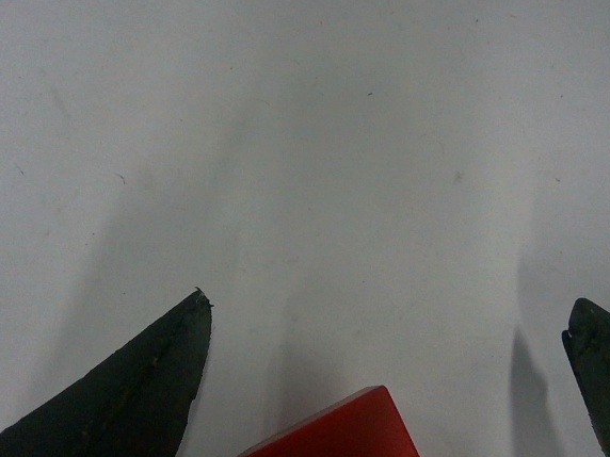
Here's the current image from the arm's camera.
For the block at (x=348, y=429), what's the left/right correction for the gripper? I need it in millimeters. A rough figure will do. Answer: Left 9 millimeters
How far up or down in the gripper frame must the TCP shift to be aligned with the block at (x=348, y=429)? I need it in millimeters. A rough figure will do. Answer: Down 6 millimeters
